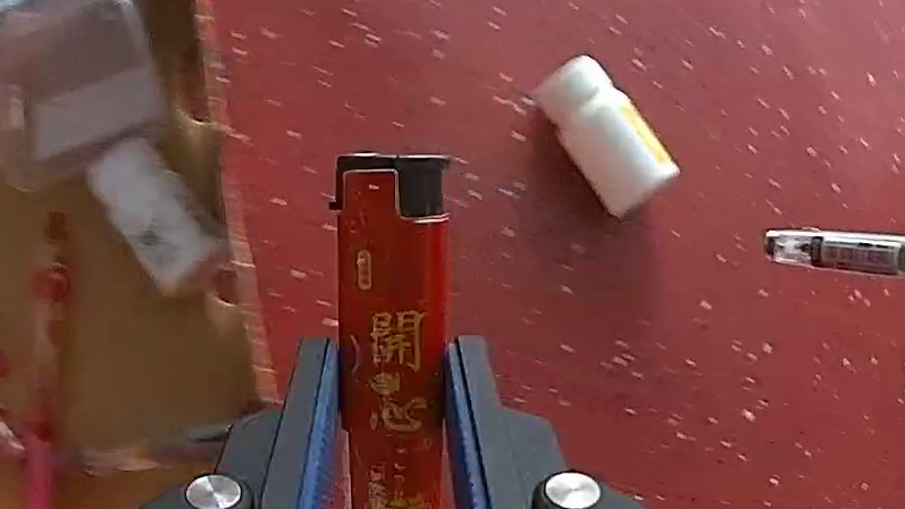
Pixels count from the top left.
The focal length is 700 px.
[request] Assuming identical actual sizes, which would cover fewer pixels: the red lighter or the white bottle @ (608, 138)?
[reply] The white bottle
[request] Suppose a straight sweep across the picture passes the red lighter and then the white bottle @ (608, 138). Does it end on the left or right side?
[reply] Right
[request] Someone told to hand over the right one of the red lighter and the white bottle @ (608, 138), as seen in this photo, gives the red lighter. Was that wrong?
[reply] Yes
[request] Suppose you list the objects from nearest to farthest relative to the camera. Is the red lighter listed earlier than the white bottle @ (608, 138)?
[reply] Yes
